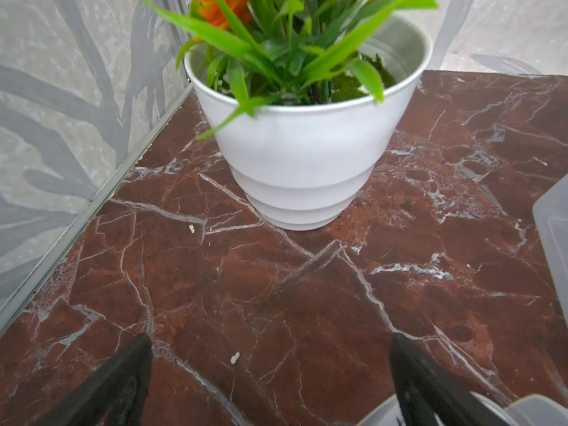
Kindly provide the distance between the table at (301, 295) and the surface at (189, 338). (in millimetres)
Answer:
80
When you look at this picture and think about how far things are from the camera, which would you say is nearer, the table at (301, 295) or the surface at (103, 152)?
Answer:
table at (301, 295)
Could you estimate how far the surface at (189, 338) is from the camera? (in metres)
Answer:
0.155
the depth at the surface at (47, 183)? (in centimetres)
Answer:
24.1
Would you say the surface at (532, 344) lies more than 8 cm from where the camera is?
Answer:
yes
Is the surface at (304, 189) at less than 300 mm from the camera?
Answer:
yes
